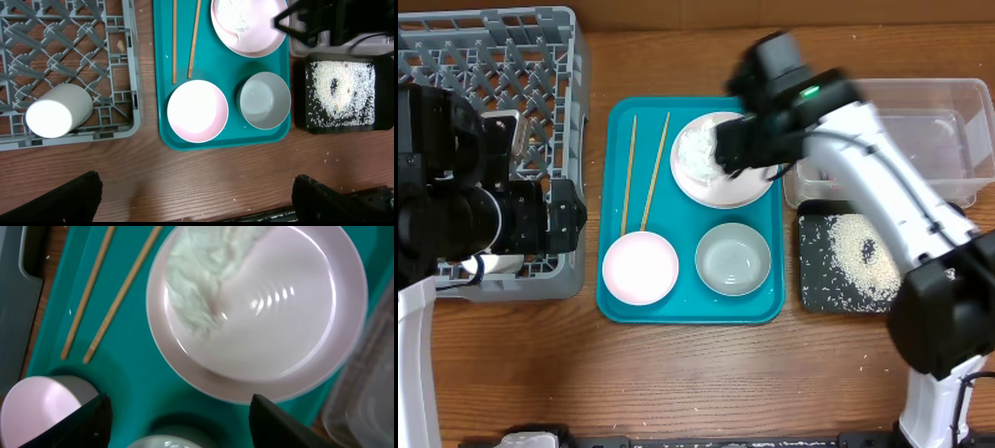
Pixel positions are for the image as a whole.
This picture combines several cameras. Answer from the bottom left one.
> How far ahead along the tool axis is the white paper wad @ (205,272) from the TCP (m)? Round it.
0.15
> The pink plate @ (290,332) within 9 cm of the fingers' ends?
nope
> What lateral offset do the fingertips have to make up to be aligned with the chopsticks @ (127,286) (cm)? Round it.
left: 6
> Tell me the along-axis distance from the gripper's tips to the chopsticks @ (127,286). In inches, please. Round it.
7
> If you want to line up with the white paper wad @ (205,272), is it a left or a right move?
right
